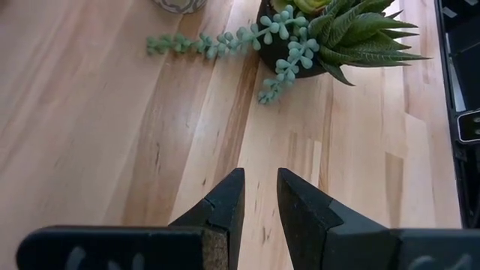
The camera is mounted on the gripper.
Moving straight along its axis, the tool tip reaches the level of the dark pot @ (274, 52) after 14.4 centimetres.
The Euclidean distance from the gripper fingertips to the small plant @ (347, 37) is 13.9 centimetres.
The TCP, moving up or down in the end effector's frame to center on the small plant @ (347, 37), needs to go 6.4 centimetres up.
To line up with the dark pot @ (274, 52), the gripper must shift right.
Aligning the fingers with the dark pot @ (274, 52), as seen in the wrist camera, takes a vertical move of 5.3 centimetres up.
